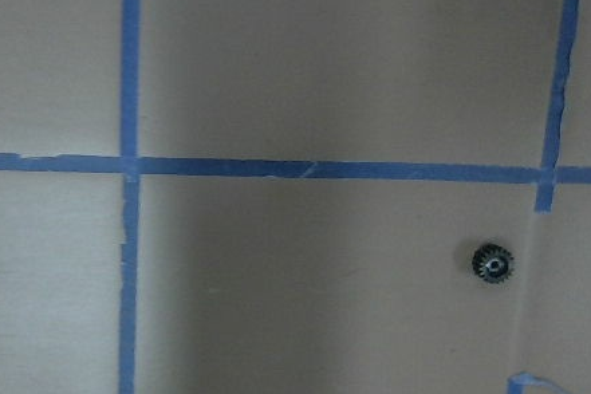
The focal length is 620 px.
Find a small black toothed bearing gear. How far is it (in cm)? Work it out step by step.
Pixel: (492, 260)
Edge pixels: (472, 264), (513, 264)
Apparent size = 513 - 472 = 41 px
Physical size ≈ 2.3 cm
Depth = focal length × physical size / apparent size = 620 × 2.3 / 41 = 34.8 cm
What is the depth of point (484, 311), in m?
0.377
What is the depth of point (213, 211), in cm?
36.4
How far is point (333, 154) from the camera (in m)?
0.358
